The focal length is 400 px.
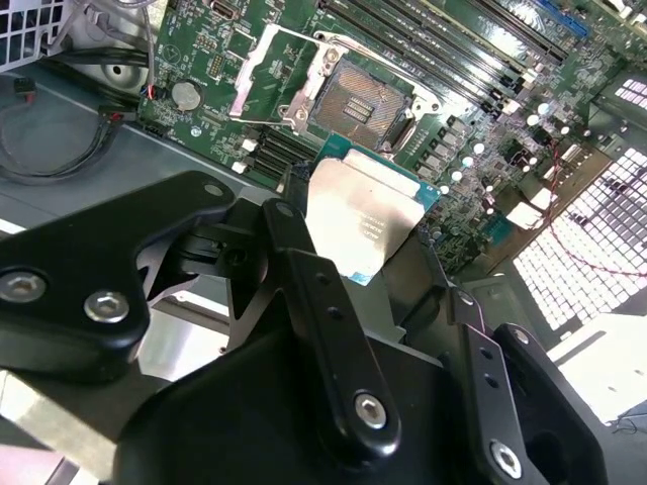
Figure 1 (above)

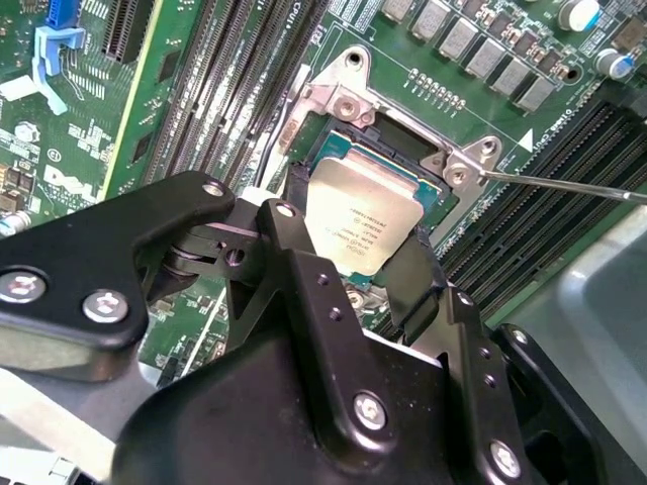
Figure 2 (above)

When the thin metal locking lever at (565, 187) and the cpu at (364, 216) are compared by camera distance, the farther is the cpu.
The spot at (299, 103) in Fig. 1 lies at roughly 28 centimetres from the camera.
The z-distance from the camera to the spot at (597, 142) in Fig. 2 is 13 centimetres.
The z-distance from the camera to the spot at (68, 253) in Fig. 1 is 7 centimetres.
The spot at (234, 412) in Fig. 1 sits 6 centimetres from the camera.
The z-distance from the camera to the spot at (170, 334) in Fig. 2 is 21 centimetres.
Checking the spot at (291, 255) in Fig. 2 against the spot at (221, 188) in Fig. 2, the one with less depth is the spot at (291, 255) in Fig. 2.
